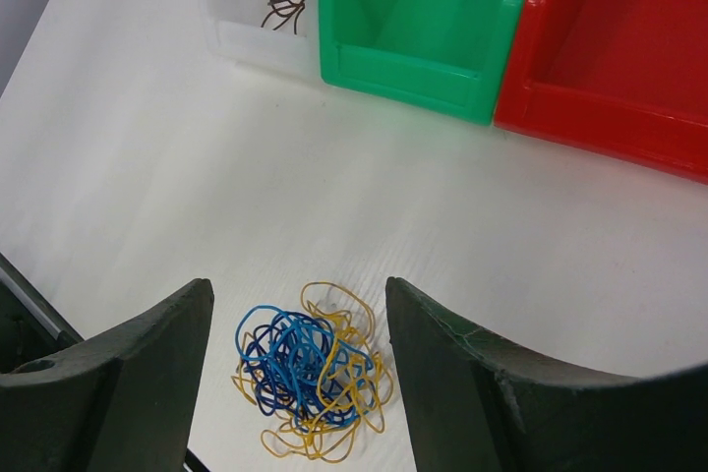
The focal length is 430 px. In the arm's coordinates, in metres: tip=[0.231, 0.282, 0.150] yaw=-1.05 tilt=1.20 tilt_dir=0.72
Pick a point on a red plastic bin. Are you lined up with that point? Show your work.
Red plastic bin: at (648, 86)
Where the gripper would land, going straight down: (398, 316)
Gap right in the image ~ 0.148 m
Gap up in the image ~ 0.119 m
Image right, in the arm's axes = (cos(yaw), sin(yaw)) = (cos(-1.05), sin(-1.05)) = (0.498, -0.867)
Image up, in the arm's axes = (-sin(yaw), cos(yaw)) = (0.867, 0.498)
Move = gap right * image right + gap up * image up = 0.148 * (0.498, -0.867) + 0.119 * (0.867, 0.498) = (0.177, -0.069) m
Target = tip + move = (0.231, 0.282) + (0.177, -0.069) = (0.408, 0.213) m
Length of the move = sqrt(0.177**2 + (-0.069)**2) = 0.190 m
Lined up (within 0.02 m)? 0.190 >= 0.02, so no
